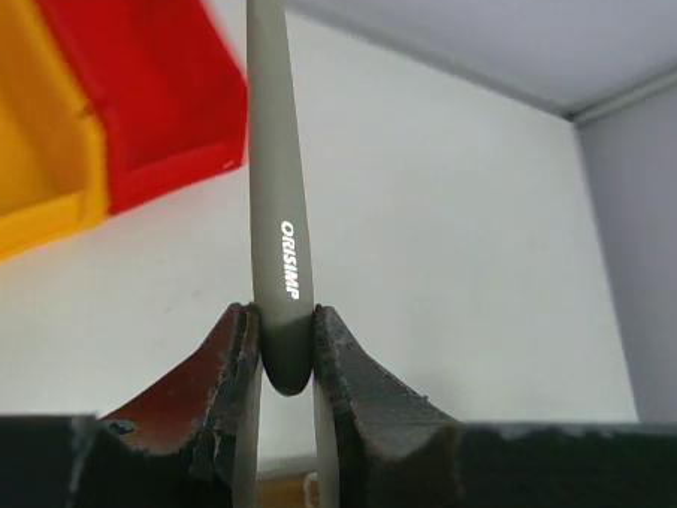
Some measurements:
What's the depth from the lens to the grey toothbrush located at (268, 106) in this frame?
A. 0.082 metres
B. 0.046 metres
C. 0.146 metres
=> C
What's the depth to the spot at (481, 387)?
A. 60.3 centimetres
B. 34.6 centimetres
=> A
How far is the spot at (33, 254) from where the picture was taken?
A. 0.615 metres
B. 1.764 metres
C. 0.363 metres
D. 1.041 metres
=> C
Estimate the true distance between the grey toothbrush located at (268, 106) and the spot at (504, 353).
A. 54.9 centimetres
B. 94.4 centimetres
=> A
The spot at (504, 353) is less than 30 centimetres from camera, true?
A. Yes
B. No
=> B
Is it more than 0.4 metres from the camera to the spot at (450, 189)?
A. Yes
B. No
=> A
